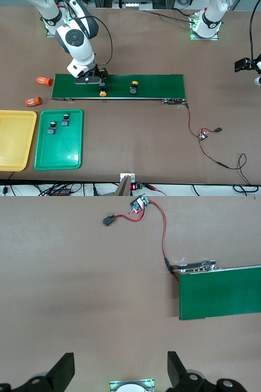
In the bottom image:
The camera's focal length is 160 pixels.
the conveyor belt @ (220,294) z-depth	48.6 centimeters.
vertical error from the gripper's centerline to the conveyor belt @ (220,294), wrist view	Up by 3.7 centimeters.
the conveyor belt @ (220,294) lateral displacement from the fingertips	Right by 28.4 centimeters.
